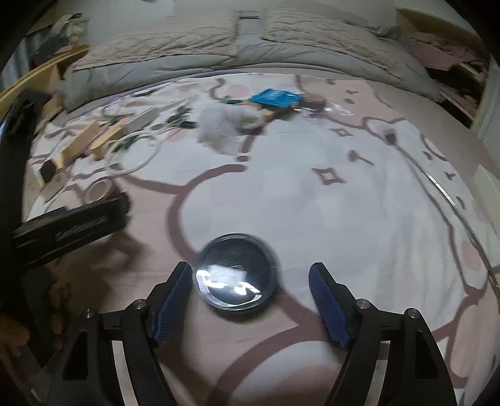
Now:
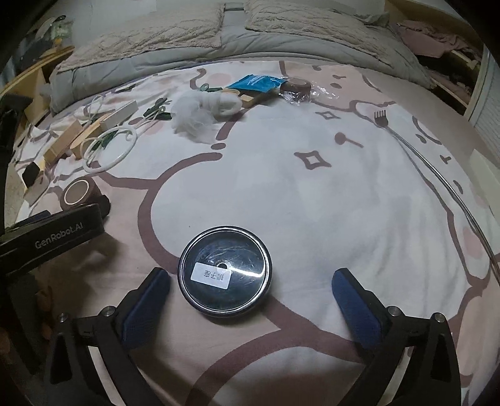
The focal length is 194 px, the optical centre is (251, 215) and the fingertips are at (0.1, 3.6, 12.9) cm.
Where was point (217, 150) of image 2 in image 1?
[242, 162]
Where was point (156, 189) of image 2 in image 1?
[184, 195]
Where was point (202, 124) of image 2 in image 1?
[227, 137]
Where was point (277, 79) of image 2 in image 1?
[295, 94]
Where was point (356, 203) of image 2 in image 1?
[366, 218]
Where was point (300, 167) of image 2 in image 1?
[317, 183]
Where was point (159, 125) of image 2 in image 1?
[183, 133]
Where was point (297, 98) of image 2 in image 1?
[314, 114]
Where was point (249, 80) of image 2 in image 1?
[269, 94]
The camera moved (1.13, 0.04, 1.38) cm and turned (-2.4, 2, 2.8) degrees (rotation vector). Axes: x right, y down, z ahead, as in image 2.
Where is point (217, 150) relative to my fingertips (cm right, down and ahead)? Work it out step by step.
Same point in image 1: (242, 162)
Lens distortion: too large to triangulate
Estimated depth ≈ 16.4 cm
Right of the camera ≈ -3.1 cm
Down from the camera ≈ -5.8 cm
Offset = (right, down, depth) − fingertips = (-3.1, -5.8, 16.4) − (0.1, 3.6, 12.9) = (-3.2, -9.4, 3.5) cm
Is that point where the fingertips would close? no
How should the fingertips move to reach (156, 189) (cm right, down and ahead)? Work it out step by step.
Same point in image 1: (184, 195)
Lens distortion: too large to triangulate
Estimated depth ≈ 13.9 cm
Right of the camera ≈ -7.5 cm
Down from the camera ≈ -2.0 cm
Offset = (right, down, depth) − fingertips = (-7.5, -2.0, 13.9) − (0.1, 3.6, 12.9) = (-7.6, -5.6, 1.0) cm
Is that point where the fingertips would close? no
